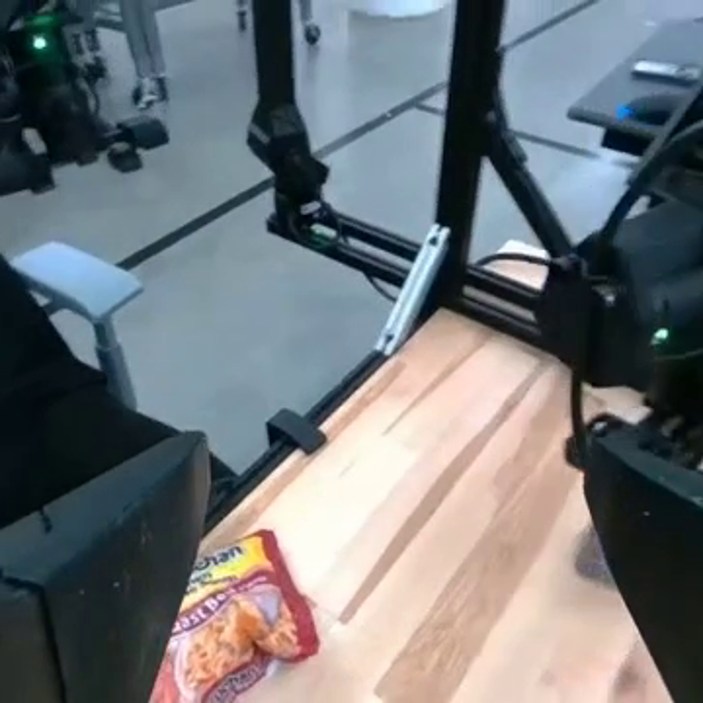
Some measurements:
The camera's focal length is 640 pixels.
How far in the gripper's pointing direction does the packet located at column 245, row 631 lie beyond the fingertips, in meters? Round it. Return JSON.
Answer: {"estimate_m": 0.25}
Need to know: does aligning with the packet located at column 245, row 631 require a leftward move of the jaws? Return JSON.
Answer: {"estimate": true}
